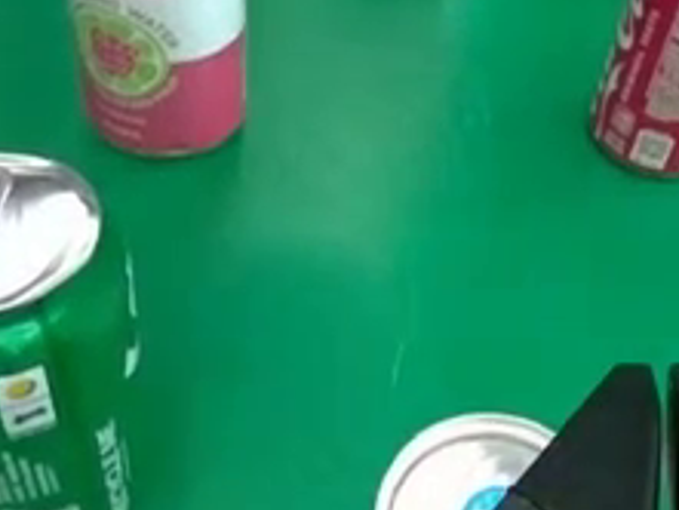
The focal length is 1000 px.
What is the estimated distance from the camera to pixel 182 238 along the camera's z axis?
16.87 inches

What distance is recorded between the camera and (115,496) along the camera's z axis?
331mm

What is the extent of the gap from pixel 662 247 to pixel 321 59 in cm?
19.0

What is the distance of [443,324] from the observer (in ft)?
1.339

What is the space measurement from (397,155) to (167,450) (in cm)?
17.2

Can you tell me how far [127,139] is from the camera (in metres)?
0.442

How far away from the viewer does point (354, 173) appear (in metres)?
0.457

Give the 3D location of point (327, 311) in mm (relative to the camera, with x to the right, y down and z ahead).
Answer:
(-3, 22, 410)

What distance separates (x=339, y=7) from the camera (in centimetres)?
53.2

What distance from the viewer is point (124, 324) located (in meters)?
0.285

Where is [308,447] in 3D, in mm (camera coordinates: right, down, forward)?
(-9, 69, 372)

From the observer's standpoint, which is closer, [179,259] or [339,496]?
[339,496]

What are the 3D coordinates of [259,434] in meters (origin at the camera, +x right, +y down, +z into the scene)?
(-0.026, 0.064, 0.374)

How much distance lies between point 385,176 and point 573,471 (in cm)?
38.6

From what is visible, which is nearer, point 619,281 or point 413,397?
point 413,397

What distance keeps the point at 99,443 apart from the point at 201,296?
0.375ft

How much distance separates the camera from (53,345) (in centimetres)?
26.5

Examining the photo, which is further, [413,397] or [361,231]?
[361,231]

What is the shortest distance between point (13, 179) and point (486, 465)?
14.2cm

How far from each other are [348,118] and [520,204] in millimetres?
91

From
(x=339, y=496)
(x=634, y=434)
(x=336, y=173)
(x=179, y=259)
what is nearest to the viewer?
(x=634, y=434)

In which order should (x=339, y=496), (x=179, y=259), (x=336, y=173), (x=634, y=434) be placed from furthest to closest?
1. (x=336, y=173)
2. (x=179, y=259)
3. (x=339, y=496)
4. (x=634, y=434)

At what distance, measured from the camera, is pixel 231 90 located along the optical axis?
1.449ft
